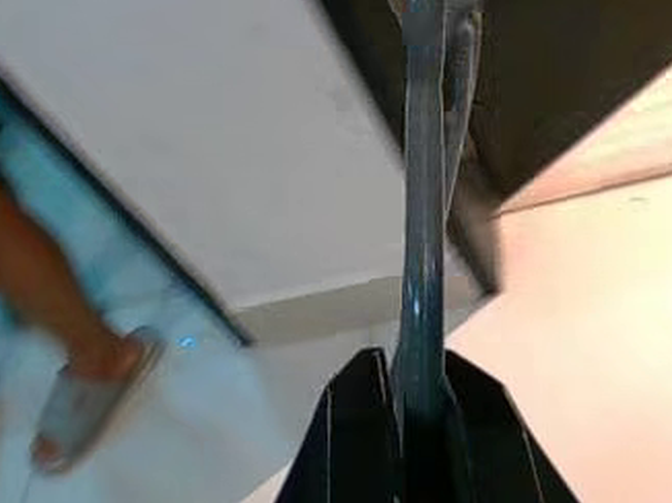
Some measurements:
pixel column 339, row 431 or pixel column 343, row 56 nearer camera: pixel column 339, row 431
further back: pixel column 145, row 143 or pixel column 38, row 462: pixel column 38, row 462
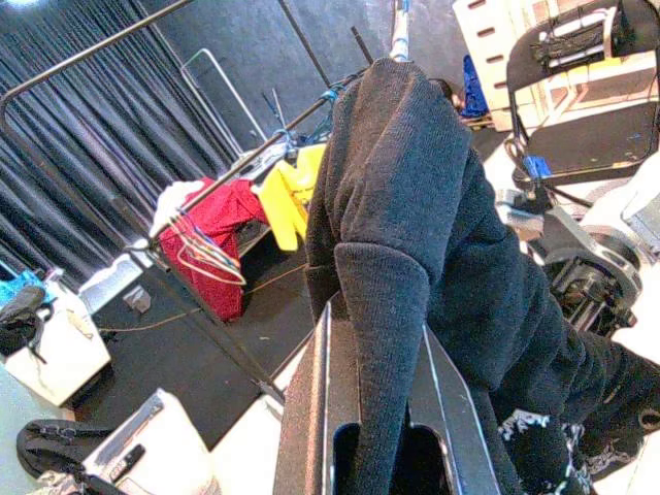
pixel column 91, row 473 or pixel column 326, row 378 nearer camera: pixel column 326, row 378
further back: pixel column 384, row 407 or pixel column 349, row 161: pixel column 349, row 161
